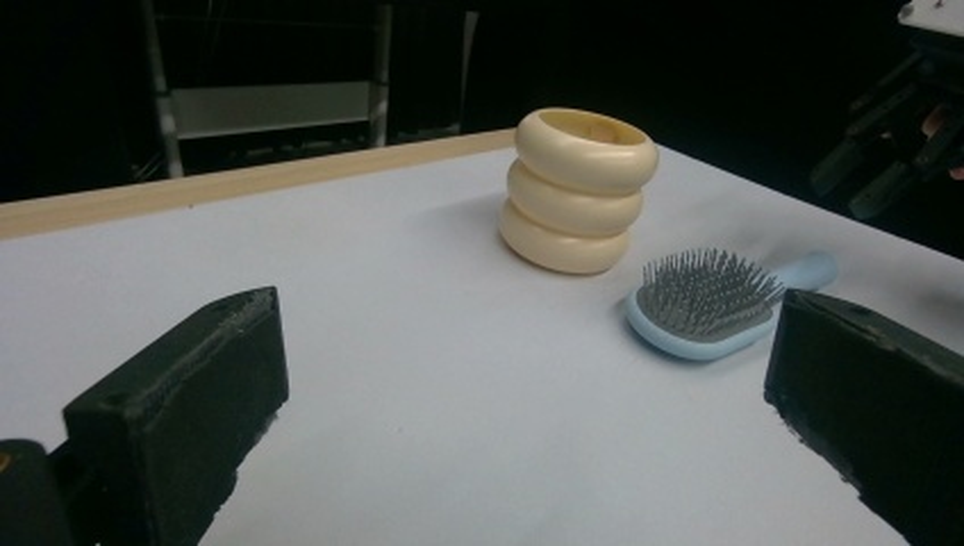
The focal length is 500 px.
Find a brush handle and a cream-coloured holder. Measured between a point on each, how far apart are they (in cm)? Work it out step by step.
Brush handle: pixel (808, 274), depth: about 38.7 cm
Cream-coloured holder: pixel (580, 171), depth: about 31.9 cm
Offset in the image plane: about 20.5 cm
Depth offset = 38.7 - 31.9 = 6.8 cm
Total distance = sqrt(offset in the image plane^2 + depth offset^2) = sqrt(20.5^2 + 6.8^2) = 21.6 cm
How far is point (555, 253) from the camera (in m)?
0.35
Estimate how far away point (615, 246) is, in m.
0.36
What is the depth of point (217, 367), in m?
0.07
